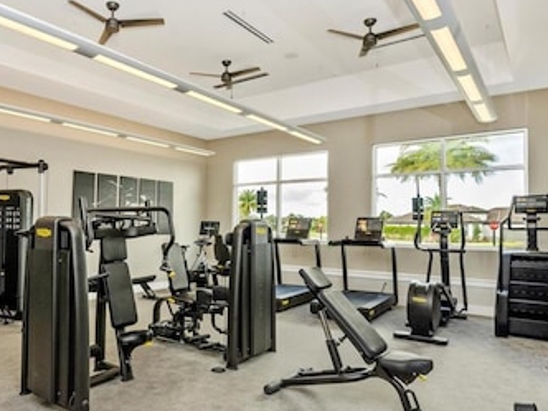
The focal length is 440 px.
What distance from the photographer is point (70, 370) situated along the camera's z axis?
9.83ft

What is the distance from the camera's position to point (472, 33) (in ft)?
20.5

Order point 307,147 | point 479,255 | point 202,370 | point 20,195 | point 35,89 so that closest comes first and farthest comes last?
1. point 202,370
2. point 20,195
3. point 35,89
4. point 479,255
5. point 307,147

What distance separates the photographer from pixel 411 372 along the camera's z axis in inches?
135

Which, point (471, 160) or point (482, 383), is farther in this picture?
point (471, 160)

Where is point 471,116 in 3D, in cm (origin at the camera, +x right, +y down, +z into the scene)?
(316, -148, 811)

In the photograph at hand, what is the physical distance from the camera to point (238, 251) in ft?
14.7

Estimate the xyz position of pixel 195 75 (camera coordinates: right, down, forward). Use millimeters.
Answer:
(-1350, -2165, 7225)

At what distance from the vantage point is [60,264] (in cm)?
302

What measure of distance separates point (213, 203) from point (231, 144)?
152cm

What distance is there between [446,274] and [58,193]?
653 centimetres

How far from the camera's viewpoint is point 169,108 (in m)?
8.42

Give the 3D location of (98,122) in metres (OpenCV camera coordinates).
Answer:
(-3.37, -1.57, 7.93)

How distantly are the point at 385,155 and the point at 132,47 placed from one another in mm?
5004

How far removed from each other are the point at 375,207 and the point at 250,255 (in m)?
4.63

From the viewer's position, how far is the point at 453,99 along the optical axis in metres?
8.01

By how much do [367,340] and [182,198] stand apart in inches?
287

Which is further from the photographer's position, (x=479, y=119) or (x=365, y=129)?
(x=365, y=129)

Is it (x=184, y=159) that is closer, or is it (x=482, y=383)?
(x=482, y=383)

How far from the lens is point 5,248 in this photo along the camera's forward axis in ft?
17.8

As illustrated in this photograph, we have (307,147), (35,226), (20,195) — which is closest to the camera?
(35,226)

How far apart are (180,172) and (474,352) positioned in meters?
6.93

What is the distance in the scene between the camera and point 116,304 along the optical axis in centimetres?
386
